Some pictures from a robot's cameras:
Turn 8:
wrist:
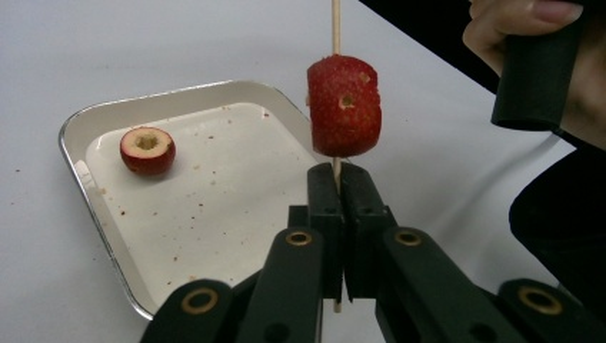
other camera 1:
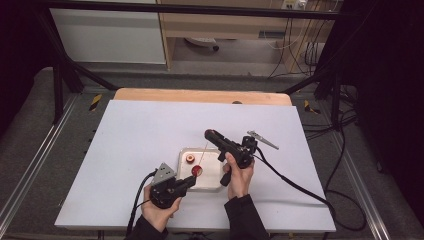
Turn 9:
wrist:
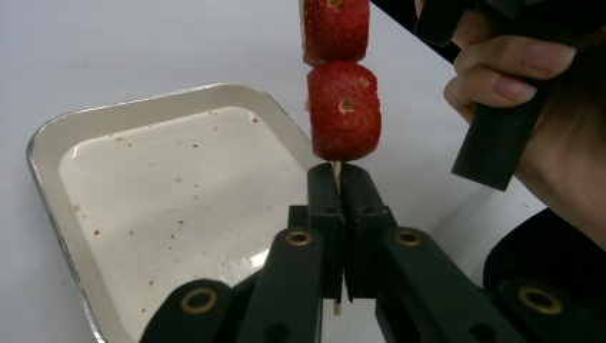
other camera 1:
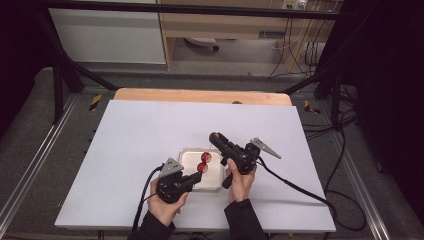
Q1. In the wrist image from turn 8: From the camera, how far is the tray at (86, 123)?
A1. 18 cm

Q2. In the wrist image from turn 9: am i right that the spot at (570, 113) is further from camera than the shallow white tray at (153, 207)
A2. no

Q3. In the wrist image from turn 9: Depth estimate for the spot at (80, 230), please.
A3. 15 cm

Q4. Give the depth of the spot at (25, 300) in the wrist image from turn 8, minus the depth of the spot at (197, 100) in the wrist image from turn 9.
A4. -9 cm

